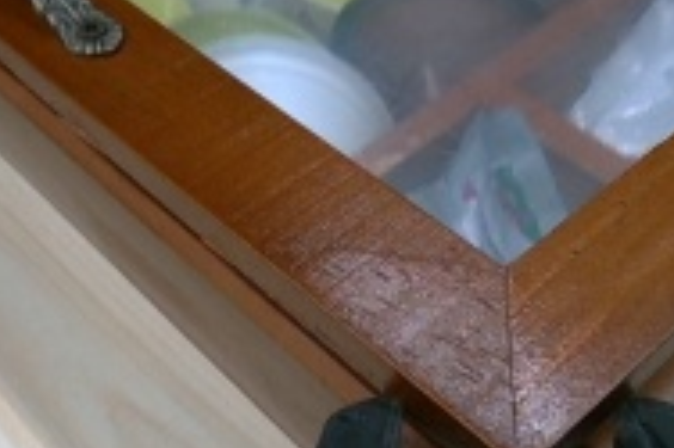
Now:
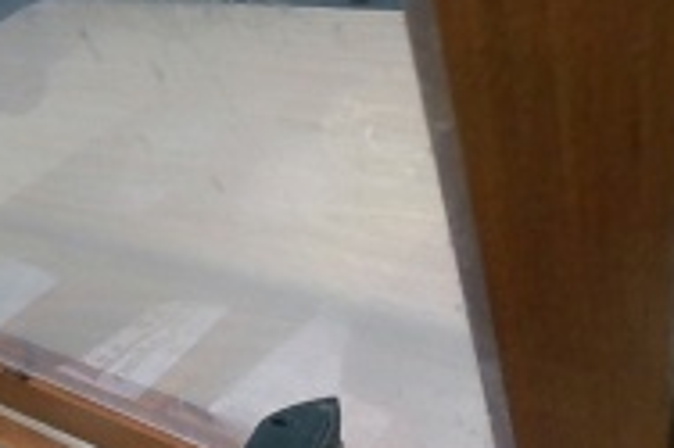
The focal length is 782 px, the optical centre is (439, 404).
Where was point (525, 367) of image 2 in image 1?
moved
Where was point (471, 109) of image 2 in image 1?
moved
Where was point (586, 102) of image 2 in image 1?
on the gripper
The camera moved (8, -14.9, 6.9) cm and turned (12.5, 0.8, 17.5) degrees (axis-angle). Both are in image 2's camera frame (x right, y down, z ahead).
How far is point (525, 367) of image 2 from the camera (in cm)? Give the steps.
Match in image 1: it moved, so can't triangulate
Depth by eye ≈ 7.3 cm
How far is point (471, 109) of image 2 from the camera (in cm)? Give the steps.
Match in image 1: it moved, so can't triangulate
Depth by eye ≈ 5.5 cm
